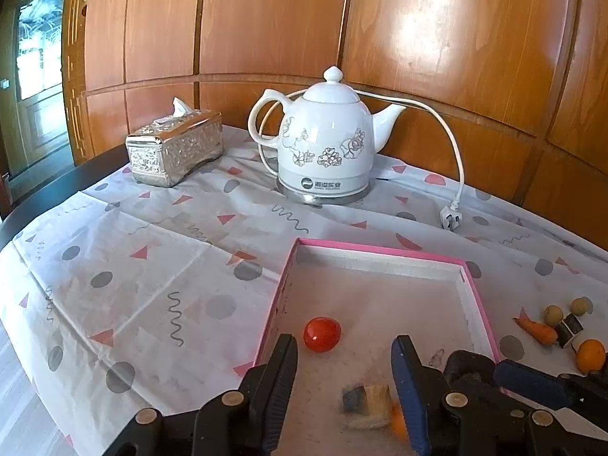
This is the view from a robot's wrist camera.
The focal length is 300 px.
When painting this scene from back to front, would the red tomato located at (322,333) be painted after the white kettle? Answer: Yes
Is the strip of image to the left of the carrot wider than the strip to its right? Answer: Yes
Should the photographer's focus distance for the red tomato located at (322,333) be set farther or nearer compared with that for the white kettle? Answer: Nearer
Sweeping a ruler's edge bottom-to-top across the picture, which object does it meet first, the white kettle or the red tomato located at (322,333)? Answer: The red tomato
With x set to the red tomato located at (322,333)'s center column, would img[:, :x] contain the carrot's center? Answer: No
